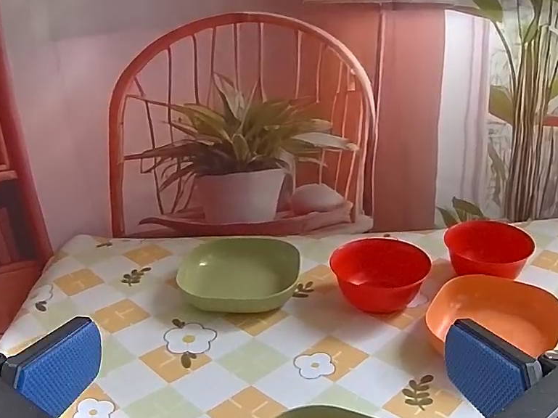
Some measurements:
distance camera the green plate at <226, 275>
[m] Roughly 0.707 meters
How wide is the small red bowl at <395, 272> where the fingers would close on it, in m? Roughly 0.110 meters
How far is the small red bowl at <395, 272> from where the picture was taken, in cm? Roughly 66.5 centimeters
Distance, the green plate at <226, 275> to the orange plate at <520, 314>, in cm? Roughly 37.5 centimeters
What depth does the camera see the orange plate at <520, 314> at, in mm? Roughly 577 millimeters
